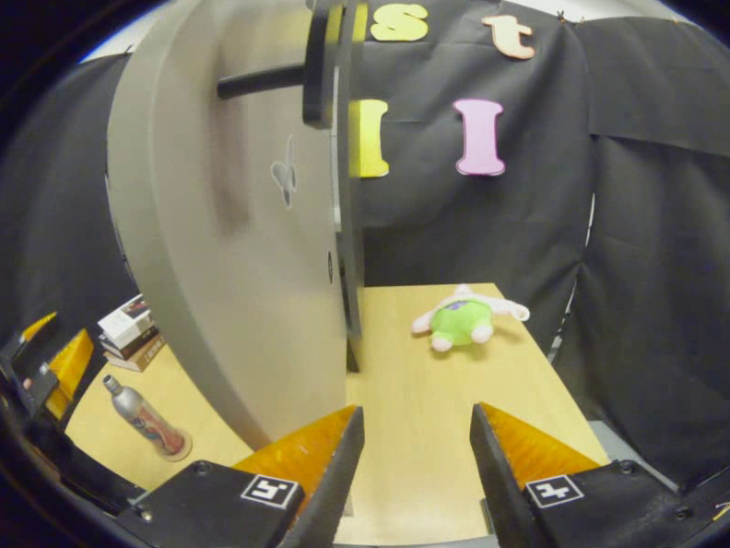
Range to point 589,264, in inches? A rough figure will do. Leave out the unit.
32

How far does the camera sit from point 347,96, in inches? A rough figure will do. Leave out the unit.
14

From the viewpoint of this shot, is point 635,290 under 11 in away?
No

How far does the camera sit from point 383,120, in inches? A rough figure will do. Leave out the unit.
32

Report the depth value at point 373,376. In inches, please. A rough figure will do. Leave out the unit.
20

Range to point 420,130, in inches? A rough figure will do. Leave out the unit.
32

